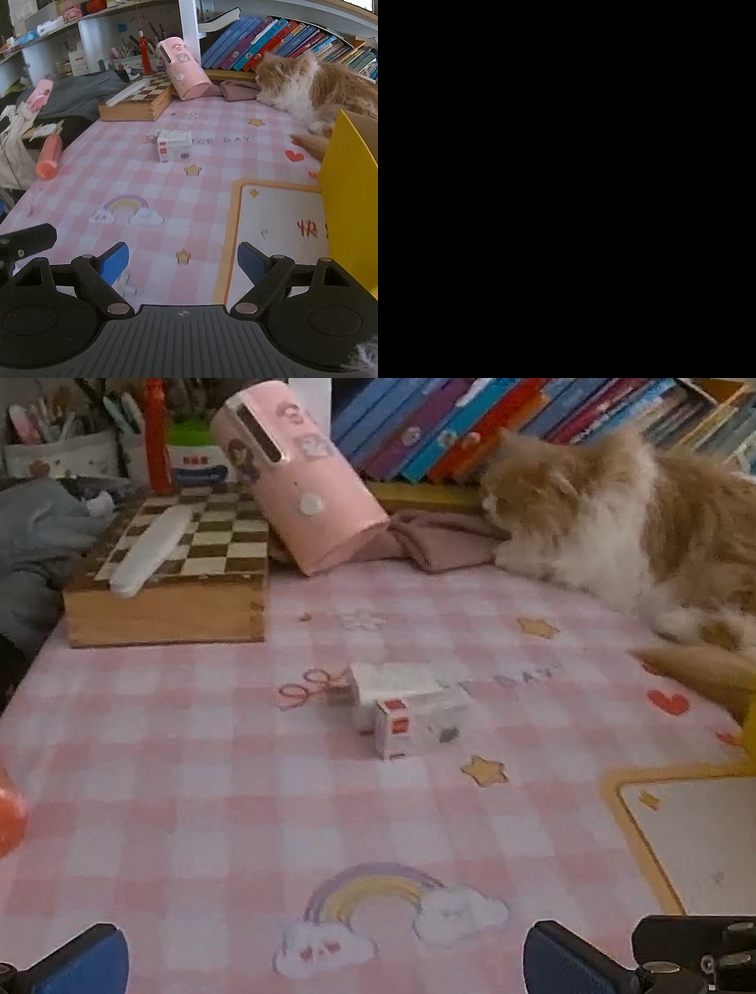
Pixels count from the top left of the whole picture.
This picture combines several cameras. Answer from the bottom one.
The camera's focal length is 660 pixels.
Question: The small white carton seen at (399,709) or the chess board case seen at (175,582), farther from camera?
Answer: chess board case

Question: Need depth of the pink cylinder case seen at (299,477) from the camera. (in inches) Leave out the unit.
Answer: 20.6

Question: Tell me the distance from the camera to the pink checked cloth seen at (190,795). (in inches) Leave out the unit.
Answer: 13.0

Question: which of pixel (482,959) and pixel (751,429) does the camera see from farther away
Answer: pixel (751,429)

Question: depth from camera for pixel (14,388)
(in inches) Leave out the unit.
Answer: 30.2

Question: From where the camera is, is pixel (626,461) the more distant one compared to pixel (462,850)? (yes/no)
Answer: yes

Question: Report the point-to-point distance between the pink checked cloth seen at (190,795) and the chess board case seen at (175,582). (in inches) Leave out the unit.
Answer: 7.0

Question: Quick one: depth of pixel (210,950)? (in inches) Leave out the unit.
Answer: 9.9

